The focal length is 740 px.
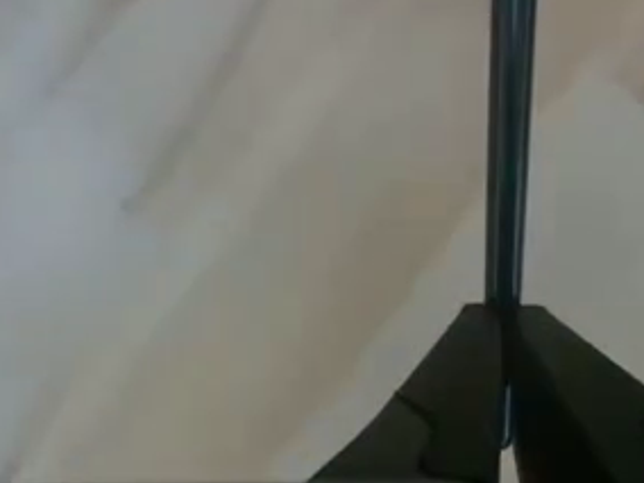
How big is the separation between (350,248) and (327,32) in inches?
1.71

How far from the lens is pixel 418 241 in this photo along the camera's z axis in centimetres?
15.1

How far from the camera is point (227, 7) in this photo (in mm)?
146

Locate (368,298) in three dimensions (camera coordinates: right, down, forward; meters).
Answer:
(0.010, 0.011, 0.151)

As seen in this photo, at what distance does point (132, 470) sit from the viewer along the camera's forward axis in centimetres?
15.0

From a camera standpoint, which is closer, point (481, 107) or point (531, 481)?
point (531, 481)

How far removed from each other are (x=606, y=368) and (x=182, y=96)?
3.85 inches

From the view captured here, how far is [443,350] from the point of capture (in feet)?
0.288

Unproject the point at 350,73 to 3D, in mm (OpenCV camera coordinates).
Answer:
(6, -34, 148)

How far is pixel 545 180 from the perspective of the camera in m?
0.153

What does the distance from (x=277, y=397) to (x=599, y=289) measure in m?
0.072

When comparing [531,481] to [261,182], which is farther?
[261,182]

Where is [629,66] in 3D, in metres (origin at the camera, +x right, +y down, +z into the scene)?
(0.068, -0.039, 0.152)

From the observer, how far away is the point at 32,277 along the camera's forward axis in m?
0.146

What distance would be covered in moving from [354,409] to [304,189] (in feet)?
0.151

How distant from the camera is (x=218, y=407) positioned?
0.494 feet

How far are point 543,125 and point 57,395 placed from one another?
0.359ft

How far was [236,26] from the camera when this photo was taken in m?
0.146

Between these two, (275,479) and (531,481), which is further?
(275,479)

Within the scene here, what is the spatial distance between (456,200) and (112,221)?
0.220ft

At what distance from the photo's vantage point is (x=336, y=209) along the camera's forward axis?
0.491 ft
